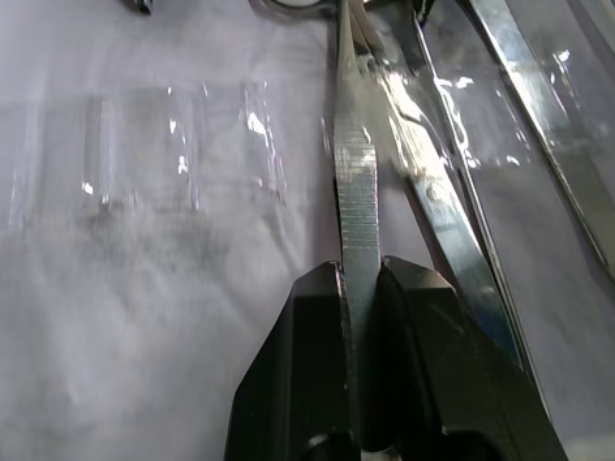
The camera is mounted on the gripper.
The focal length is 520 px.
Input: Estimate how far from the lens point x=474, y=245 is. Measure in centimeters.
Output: 10.8 cm.
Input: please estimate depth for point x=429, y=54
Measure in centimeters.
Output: 13.3 cm.
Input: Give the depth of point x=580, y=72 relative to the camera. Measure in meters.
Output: 0.129 m.
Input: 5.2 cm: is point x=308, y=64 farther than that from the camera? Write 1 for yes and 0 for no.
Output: 1
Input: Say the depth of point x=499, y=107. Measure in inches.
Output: 4.9 in.
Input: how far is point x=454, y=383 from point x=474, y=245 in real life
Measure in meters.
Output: 0.052 m.
